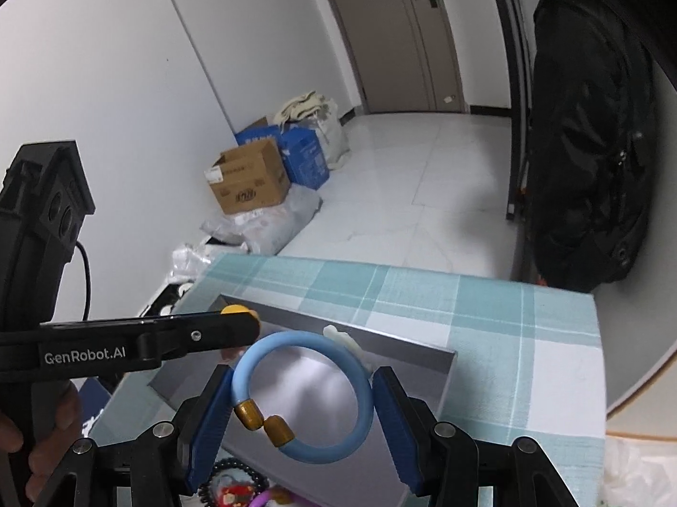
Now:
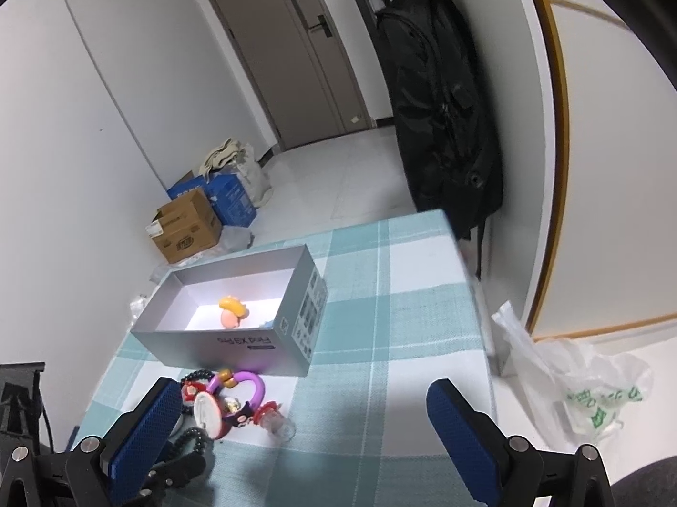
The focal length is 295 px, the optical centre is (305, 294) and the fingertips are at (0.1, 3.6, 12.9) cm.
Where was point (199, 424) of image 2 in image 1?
out of view
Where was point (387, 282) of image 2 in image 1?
[526, 404]
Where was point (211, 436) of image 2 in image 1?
out of view
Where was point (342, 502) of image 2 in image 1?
out of view
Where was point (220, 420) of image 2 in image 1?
out of view
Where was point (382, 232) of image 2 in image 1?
[526, 311]
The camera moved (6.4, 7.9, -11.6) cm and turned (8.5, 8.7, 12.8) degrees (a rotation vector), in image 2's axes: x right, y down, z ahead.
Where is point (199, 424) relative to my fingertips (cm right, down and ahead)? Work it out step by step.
Same point in image 1: out of view, so can't triangulate
Depth ≈ 21.1 cm
Right of the camera ≈ -8.5 cm
Down from the camera ≈ 10.5 cm
Offset = (right, down, depth) − fingertips = (-8.5, 10.5, 21.1) − (0.1, 3.6, 12.9) = (-8.6, 6.9, 8.2) cm
Would the fingertips close on that exact spot? no
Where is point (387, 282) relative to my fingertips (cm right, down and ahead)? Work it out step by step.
Same point in image 1: (526, 404)
Lens distortion: too large to triangulate
Depth ≈ 27.4 cm
Right of the camera ≈ 7.9 cm
Down from the camera ≈ -1.2 cm
Offset = (right, down, depth) − fingertips = (7.9, -1.2, 27.4) − (0.1, 3.6, 12.9) = (7.8, -4.8, 14.5) cm
Would the fingertips close on that exact spot? no
